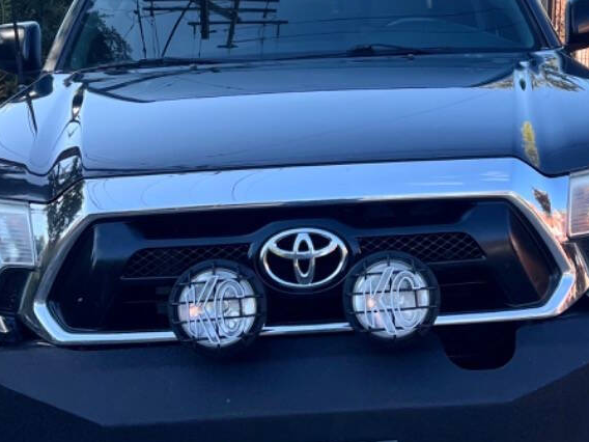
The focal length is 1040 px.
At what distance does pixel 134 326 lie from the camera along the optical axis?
2127mm

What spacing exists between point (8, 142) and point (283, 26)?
115cm

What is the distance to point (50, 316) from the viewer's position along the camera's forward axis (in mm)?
2108

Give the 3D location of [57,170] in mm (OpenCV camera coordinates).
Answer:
(-506, -109, 2245)

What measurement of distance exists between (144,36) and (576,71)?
1396 millimetres

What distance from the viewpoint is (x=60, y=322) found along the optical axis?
2110 mm

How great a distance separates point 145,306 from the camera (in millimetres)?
2137

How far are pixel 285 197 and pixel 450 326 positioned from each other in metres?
0.42

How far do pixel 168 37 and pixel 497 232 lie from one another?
5.50 ft

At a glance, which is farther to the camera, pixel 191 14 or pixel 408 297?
pixel 191 14

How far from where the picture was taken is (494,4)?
136 inches

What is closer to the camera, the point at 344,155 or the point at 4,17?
the point at 344,155

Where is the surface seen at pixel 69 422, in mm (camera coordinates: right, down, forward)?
(-419, 375, 2002)

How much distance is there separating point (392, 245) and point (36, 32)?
7.24 feet

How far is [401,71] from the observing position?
283 centimetres

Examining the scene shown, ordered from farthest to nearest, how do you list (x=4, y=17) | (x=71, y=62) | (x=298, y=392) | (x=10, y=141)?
(x=4, y=17) > (x=71, y=62) > (x=10, y=141) > (x=298, y=392)

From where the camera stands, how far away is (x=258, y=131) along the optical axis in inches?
89.8

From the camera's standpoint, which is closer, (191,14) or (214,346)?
(214,346)

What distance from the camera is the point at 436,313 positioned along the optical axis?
6.57 ft

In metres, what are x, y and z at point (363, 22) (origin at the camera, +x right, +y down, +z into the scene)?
(0.23, -0.65, 3.37)

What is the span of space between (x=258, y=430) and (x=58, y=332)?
45 centimetres

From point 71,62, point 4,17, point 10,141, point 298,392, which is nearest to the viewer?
point 298,392

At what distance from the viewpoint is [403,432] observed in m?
1.96
